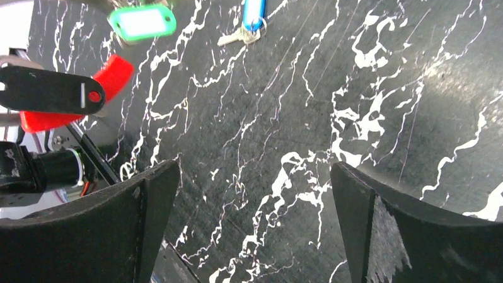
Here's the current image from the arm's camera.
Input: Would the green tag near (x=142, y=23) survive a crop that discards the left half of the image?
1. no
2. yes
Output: 1
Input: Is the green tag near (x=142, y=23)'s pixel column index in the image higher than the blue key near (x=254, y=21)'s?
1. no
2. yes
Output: 1
